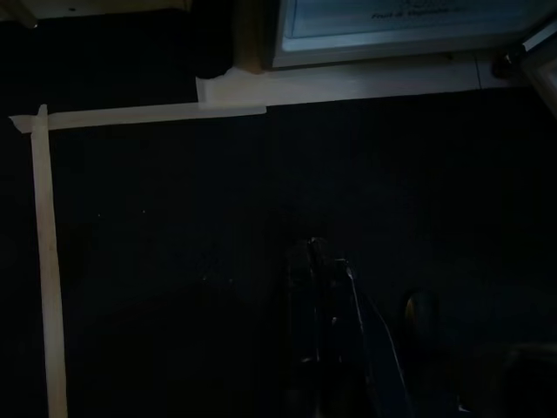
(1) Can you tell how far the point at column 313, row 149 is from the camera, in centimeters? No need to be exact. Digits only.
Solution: 53
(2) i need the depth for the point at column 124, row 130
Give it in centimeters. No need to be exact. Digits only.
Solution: 51
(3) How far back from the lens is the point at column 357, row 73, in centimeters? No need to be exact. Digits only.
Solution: 55
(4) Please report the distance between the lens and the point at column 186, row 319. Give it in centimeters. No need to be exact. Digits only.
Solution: 50
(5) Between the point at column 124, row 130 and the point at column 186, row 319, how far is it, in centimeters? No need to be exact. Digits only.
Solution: 28
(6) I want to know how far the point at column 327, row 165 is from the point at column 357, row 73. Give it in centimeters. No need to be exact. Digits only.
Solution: 15
